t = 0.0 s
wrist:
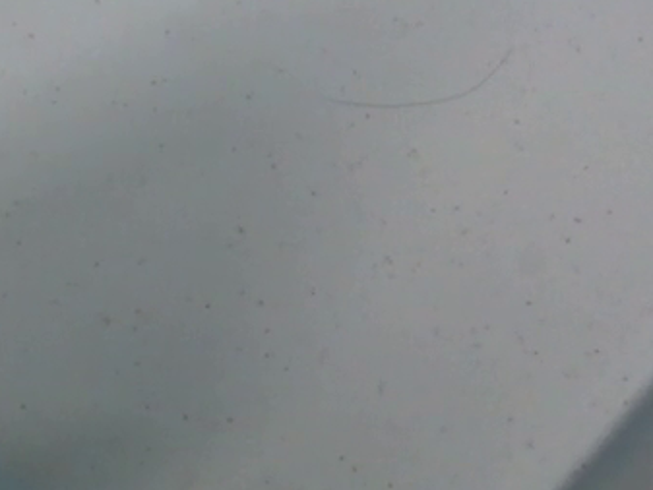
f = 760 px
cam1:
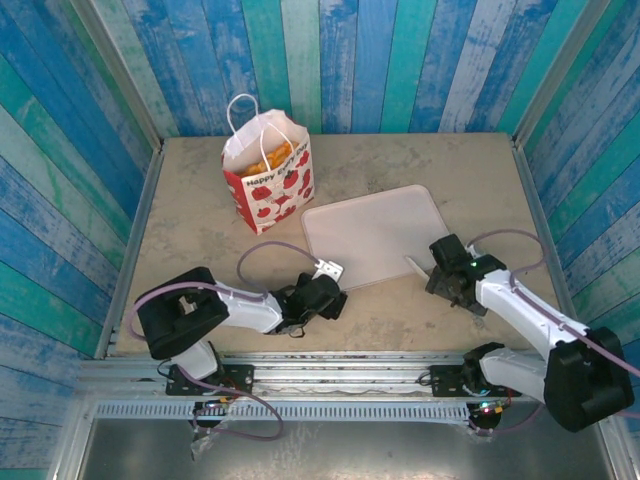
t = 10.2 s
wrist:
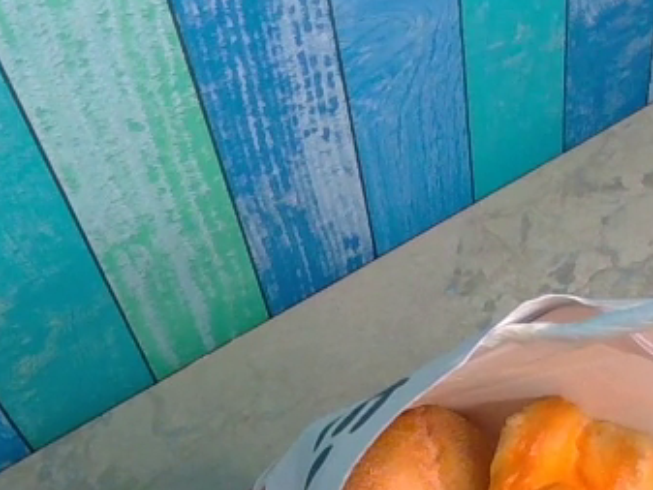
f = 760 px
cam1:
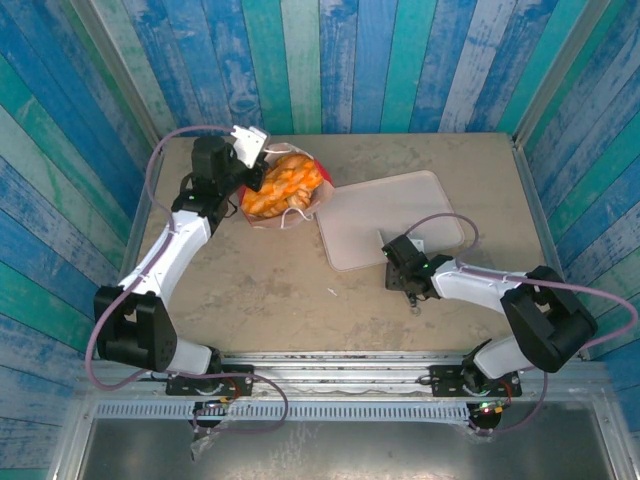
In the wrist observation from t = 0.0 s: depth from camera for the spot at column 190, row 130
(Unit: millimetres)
122
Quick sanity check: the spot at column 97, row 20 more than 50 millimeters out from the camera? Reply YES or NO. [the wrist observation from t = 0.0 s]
YES.
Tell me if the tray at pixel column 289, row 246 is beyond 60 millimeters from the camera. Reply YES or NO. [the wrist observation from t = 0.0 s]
YES.
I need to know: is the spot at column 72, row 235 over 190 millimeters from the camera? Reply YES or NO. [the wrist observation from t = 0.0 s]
NO.
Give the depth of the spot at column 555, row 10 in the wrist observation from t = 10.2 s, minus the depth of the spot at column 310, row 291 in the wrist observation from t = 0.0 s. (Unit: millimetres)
456
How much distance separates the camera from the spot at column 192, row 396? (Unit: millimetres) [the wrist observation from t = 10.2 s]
487
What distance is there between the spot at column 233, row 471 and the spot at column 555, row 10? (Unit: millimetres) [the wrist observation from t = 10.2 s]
395
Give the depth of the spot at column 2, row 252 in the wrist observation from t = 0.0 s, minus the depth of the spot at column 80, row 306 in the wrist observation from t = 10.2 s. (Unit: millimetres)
-351
